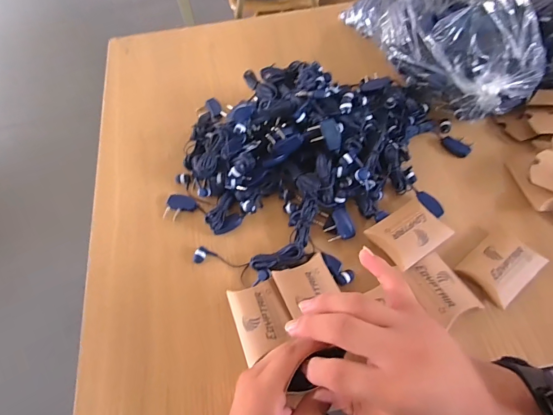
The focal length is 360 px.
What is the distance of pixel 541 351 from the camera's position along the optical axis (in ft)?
1.106

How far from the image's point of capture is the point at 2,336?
114.1 centimetres

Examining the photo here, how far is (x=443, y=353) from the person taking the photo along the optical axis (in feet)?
0.781

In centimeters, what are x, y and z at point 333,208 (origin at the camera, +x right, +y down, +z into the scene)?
(6.4, 0.1, 40.5)

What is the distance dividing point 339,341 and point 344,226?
0.172 meters

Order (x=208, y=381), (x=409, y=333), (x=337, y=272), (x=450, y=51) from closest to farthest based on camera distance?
(x=409, y=333)
(x=208, y=381)
(x=337, y=272)
(x=450, y=51)

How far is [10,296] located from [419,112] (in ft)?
4.544

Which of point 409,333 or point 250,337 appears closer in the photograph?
point 409,333

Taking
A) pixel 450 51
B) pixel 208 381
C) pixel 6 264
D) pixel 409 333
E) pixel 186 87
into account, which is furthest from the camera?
pixel 6 264

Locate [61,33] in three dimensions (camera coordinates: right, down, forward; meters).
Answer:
(-1.249, -1.010, 2.084)

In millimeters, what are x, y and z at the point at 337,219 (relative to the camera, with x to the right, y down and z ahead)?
(67, 13, 395)

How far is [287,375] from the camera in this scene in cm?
25.8

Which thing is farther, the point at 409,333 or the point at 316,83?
the point at 316,83

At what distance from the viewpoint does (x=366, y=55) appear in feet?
1.832

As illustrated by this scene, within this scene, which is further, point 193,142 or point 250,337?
point 193,142

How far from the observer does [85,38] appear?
6.910 ft

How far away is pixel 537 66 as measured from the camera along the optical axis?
43.3 cm

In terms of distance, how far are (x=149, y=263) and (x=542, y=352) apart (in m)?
0.397

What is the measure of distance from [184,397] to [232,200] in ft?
0.670

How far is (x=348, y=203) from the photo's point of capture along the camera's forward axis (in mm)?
420

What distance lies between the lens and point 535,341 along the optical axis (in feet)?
1.119

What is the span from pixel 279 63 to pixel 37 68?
76.35 inches

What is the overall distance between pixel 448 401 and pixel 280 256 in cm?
19.5
